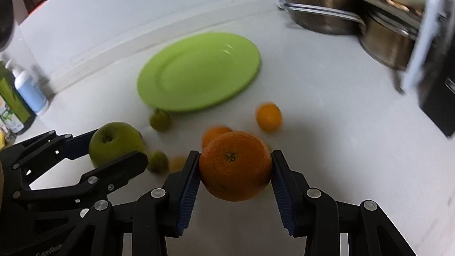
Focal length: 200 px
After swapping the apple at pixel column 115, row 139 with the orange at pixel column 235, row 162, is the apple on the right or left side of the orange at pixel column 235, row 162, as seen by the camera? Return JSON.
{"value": "right"}

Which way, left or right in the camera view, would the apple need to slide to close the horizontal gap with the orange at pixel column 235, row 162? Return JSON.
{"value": "right"}

